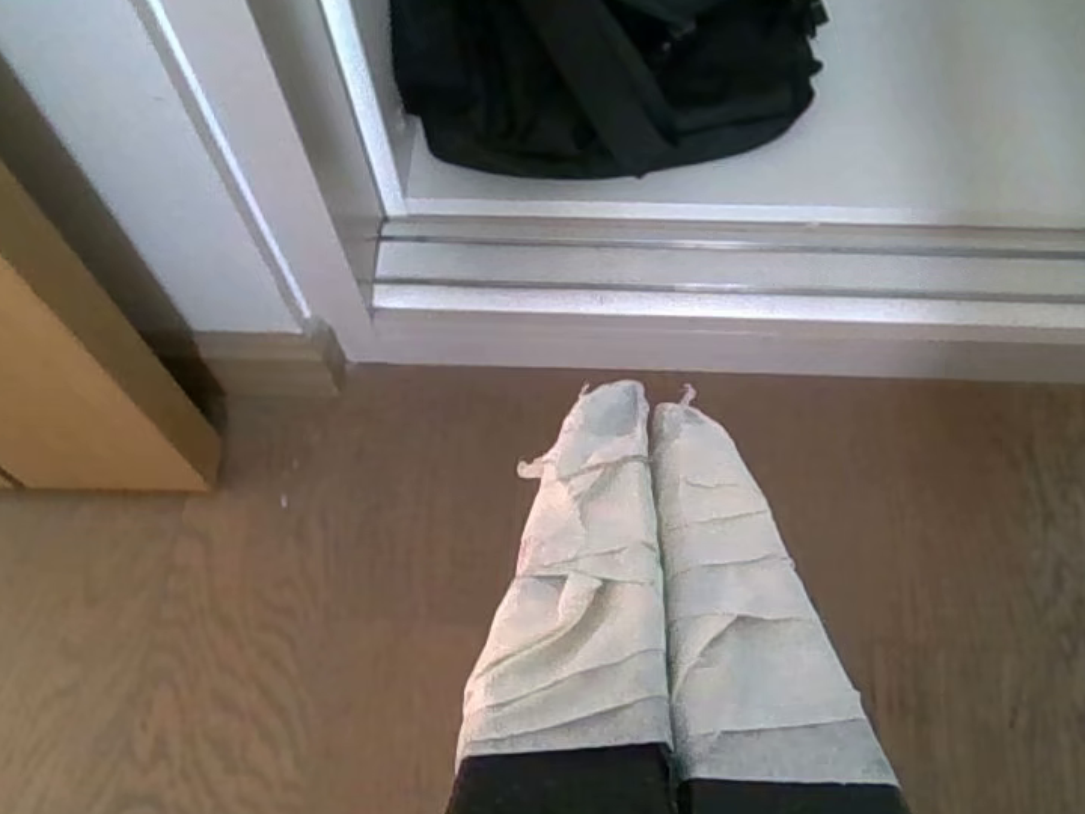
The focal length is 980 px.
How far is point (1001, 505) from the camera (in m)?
0.761
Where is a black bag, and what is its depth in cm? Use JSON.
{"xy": [600, 26], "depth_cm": 70.3}
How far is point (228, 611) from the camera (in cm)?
74.5
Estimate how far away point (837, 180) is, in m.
0.797
